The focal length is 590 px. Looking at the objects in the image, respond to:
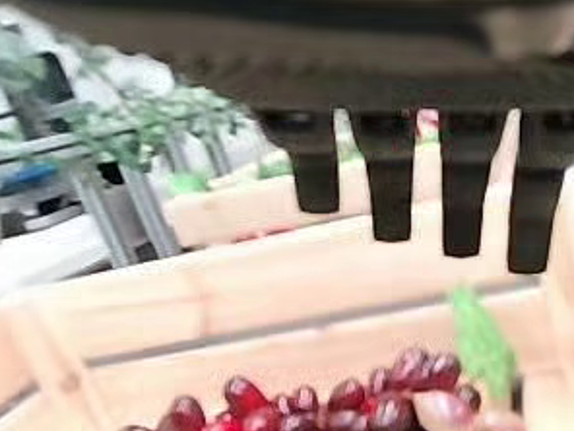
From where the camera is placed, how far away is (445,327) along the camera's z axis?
1.167 feet

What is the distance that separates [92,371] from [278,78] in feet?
1.482

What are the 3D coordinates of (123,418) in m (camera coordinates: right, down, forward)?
(-0.123, 0.156, 0.476)

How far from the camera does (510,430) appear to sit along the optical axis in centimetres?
26.0

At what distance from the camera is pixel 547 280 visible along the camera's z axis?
0.320m

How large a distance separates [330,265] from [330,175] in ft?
0.832

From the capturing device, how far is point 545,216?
122 millimetres

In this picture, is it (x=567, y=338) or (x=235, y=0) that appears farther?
(x=567, y=338)

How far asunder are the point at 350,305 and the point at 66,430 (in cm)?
23.9

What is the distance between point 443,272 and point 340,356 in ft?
0.316

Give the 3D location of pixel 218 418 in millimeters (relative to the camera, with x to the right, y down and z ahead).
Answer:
(-37, 110, 324)

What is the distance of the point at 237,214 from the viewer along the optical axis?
762 millimetres

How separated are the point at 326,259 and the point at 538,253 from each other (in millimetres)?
257

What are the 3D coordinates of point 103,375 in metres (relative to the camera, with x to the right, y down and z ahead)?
(-0.135, 0.122, 0.475)

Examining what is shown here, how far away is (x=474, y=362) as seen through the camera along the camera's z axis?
0.319 meters

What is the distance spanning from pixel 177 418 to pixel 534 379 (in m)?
0.207

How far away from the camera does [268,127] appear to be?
109mm

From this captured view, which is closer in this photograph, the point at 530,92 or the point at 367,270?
the point at 530,92

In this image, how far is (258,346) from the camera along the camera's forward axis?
41.9 centimetres

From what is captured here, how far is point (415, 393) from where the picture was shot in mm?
270
